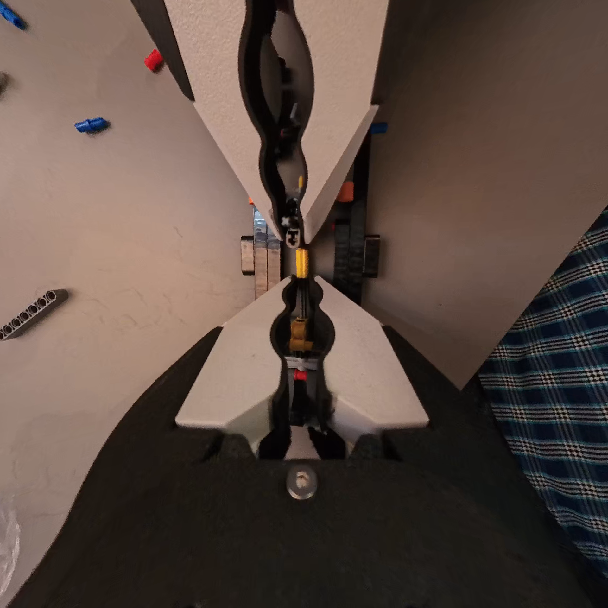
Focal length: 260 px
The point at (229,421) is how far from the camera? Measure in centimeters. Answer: 6.3 cm
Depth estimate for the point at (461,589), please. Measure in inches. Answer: 1.5 in
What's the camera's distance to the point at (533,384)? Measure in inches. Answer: 6.5 in
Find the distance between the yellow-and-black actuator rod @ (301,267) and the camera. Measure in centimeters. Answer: 14.3 cm
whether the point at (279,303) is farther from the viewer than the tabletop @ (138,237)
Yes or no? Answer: no
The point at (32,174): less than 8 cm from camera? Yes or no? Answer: no
